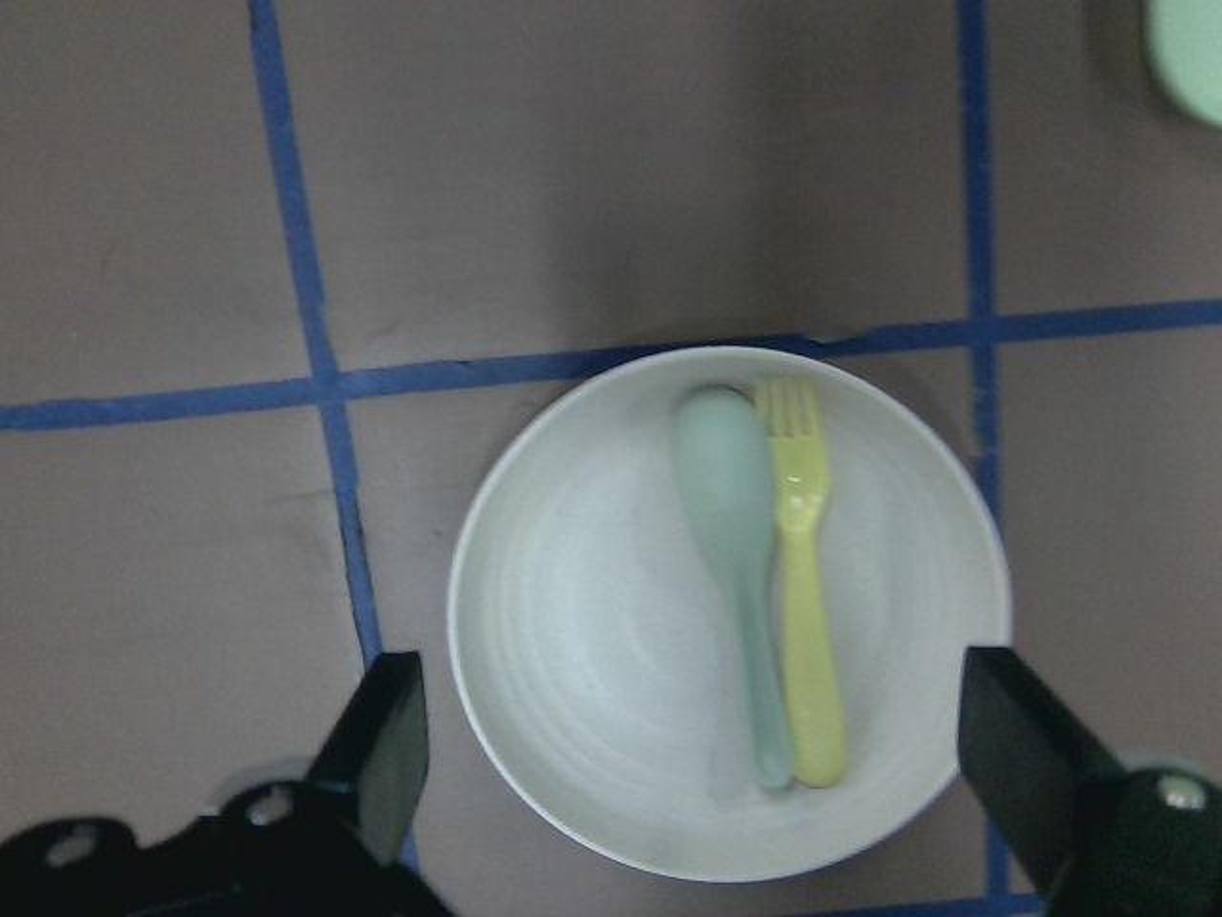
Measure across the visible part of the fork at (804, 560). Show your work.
Real size ≈ 15.8 cm
Edge pixels: (786, 378), (827, 786)
Apparent size = √((827 − 786)² + (786 − 378)²) = 410 px
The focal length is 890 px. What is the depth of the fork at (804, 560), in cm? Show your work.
Depth = focal length × real size / apparent size = 890 × 15.8 / 410 = 34.3 cm
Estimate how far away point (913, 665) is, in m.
0.35
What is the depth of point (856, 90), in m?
0.31
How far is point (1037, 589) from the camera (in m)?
0.35
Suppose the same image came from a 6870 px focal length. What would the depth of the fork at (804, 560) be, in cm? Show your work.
Depth = focal length × real size / apparent size = 6870 × 15.8 / 410 = 264.7 cm
